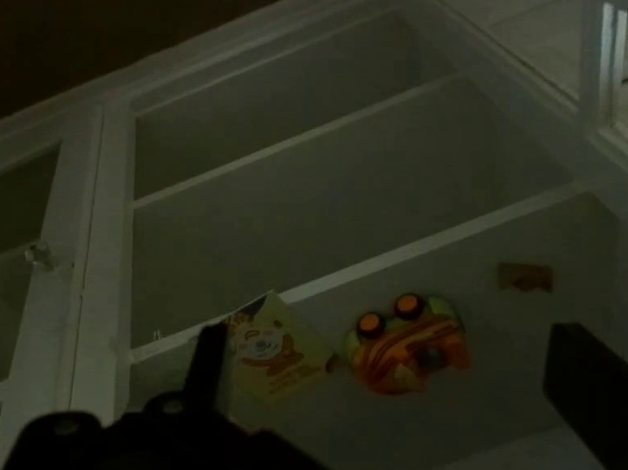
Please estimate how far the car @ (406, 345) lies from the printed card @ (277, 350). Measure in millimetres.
133
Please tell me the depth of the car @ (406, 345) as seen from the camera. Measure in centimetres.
58
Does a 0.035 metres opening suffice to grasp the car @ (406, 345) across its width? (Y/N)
N
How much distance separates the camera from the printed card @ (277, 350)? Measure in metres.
0.62
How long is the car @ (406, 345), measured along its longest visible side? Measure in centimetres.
12
